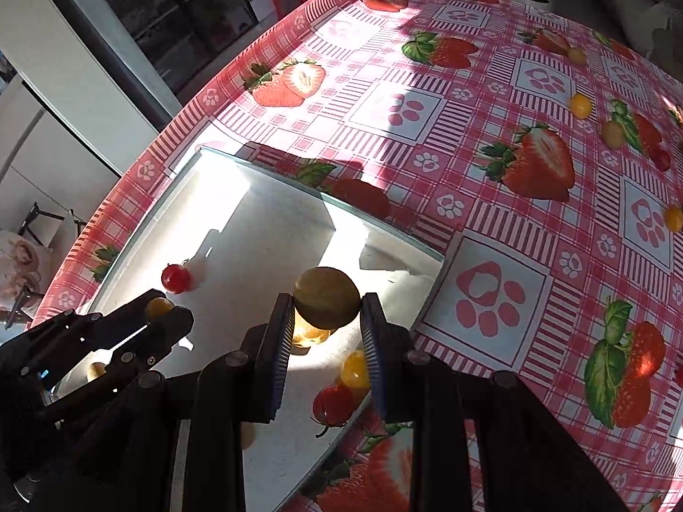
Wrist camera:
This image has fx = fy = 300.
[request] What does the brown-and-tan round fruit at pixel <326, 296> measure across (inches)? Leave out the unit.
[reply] 1.1
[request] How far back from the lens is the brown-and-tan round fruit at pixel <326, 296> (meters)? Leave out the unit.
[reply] 0.114
